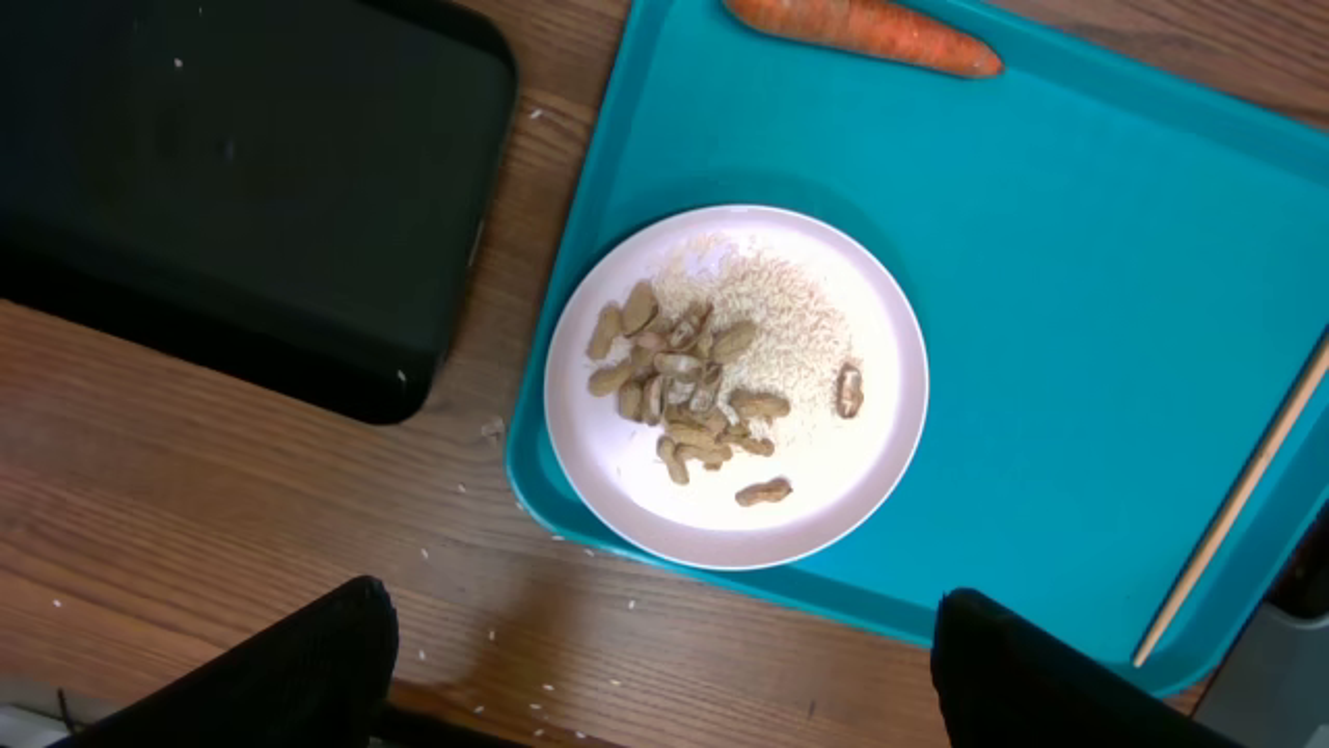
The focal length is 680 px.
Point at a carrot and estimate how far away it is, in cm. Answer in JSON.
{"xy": [925, 48], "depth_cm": 28.7}
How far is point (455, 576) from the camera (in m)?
0.383
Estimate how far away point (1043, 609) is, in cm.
38.3
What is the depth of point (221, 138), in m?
0.316
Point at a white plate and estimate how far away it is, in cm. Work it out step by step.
Location: (698, 530)
Edges: (545, 387), (927, 387)
Apparent span = 927 − 545 = 382 px
Physical span ≈ 18.8 cm
Depth = focal length × physical span ÷ apparent span = 680 × 18.8 ÷ 382 = 33.5 cm
